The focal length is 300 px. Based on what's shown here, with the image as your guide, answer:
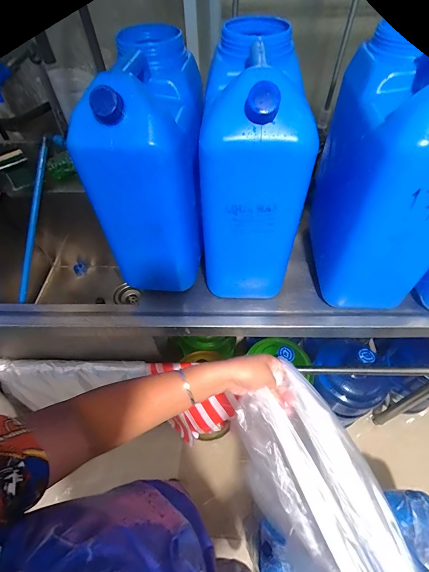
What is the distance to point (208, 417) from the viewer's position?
3.330 ft

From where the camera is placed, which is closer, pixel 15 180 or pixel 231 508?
pixel 15 180

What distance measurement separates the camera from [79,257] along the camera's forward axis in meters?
1.439

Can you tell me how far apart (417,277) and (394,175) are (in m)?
0.247

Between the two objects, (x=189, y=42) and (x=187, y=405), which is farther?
(x=189, y=42)

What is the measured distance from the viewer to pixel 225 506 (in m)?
1.296

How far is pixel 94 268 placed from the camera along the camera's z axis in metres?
1.313

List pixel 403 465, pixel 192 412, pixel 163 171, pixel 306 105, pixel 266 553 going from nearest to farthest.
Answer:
pixel 306 105
pixel 163 171
pixel 266 553
pixel 192 412
pixel 403 465

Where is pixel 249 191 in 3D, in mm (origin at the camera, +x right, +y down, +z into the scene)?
(51, -139, 438)

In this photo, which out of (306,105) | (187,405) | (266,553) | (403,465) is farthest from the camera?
(403,465)

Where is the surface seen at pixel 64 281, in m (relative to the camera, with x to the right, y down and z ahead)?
(-0.665, -0.021, 1.323)

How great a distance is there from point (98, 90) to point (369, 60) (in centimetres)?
42.7

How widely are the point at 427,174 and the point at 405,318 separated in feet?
1.109

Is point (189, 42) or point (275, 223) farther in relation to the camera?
point (189, 42)

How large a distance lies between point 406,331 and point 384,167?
1.288ft

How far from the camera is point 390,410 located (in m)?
1.193

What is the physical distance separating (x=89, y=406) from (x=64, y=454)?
0.056 meters

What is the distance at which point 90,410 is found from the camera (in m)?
0.371

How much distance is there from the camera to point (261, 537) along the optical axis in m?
0.797

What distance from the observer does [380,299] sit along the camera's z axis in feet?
1.993

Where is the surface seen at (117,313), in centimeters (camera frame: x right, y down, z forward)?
(-21.8, 6.2, 67.3)

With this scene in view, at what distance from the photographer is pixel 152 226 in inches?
23.23

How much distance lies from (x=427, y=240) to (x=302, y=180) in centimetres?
22.7
